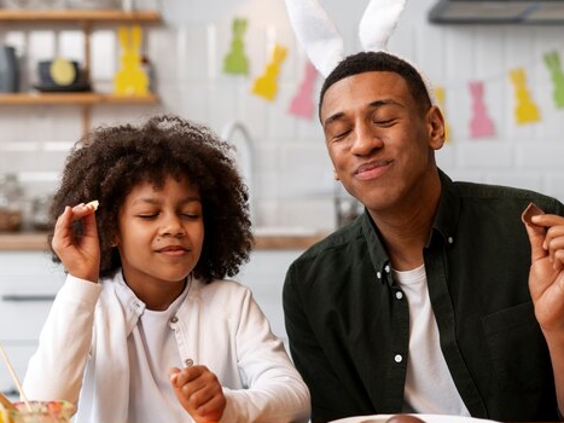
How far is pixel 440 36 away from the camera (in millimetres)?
4104

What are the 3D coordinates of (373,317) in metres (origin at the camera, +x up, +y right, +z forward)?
(-0.21, 0.18, 2.00)

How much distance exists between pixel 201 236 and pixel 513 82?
2.52 m

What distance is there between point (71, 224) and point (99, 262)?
0.09 m

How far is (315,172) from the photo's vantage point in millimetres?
4136

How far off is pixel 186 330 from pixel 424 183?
55 centimetres

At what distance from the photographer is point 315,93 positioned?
411cm

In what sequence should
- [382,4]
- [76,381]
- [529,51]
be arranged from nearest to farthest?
[76,381], [382,4], [529,51]

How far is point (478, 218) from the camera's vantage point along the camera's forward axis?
2053mm

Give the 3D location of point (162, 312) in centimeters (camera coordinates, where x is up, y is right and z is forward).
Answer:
(-19, -22, 188)

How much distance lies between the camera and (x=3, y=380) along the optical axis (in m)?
3.50

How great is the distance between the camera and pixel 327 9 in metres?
4.08

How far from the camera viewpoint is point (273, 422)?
1563 mm

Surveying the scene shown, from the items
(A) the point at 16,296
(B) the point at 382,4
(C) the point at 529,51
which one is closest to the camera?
(B) the point at 382,4

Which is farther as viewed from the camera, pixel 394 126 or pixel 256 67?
pixel 256 67

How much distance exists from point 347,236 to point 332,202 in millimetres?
2015

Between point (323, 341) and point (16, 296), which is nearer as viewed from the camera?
point (323, 341)

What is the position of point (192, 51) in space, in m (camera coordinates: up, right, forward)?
(0.65, -0.36, 4.13)

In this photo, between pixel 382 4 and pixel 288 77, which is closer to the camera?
pixel 382 4

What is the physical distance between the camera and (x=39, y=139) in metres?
4.15

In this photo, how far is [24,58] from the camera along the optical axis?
4.15m

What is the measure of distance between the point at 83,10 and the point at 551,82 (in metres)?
1.89

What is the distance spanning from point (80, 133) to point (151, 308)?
2341 mm
